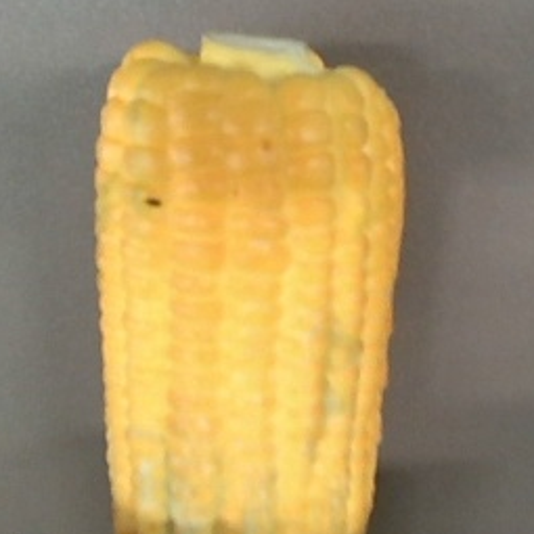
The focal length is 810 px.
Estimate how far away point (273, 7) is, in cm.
14.8
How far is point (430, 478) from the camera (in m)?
0.177
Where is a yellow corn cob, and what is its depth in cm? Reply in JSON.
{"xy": [248, 158], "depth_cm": 10.9}
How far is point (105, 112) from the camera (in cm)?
11.4
